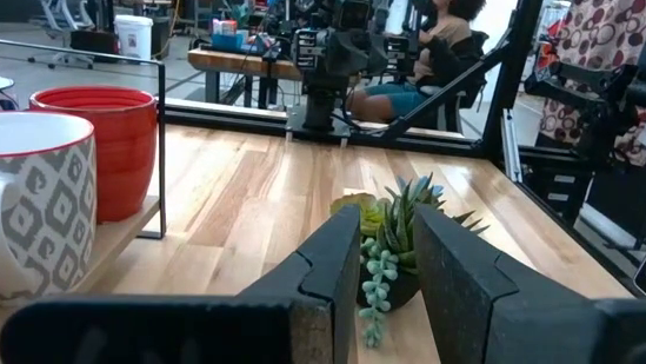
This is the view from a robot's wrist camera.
The grey-patterned white mug at 37,145 is located 9.1 inches from the end effector's fingertips.
Distance from the claw tips to the red mug at 133,145 is estimated at 10.9 inches.
The small potted succulent at 390,280 sits 8.3 inches from the gripper's fingertips.
